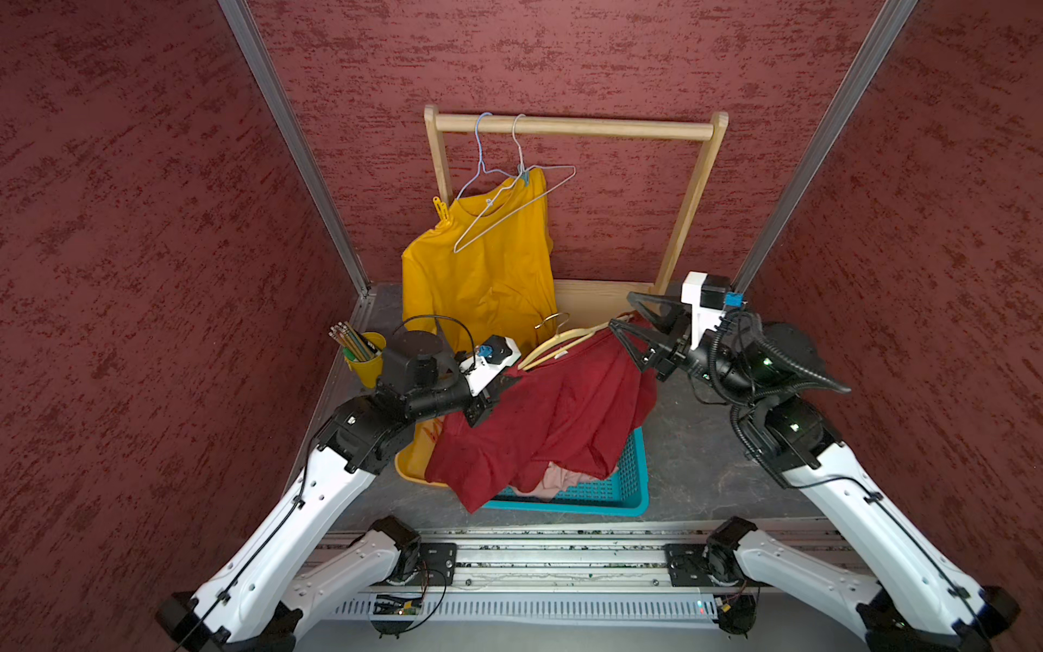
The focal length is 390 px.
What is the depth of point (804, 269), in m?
0.980
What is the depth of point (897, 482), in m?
0.726
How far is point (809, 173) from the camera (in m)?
0.946
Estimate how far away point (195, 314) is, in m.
0.651
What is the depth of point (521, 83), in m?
0.808
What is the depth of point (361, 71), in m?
0.797
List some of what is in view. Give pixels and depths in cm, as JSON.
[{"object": "white wire hanger", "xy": [539, 196], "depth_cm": 91.7}, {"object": "pencils bundle", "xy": [346, 334], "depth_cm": 89.5}]
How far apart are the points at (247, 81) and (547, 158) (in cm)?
62.4
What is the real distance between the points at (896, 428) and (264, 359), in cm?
124.7
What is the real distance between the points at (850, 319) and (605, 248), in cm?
59.5
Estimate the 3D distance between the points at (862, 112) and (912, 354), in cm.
50.1
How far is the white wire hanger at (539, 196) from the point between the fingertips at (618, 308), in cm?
47.3
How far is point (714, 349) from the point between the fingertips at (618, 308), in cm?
13.3
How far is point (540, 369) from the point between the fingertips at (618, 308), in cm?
17.6
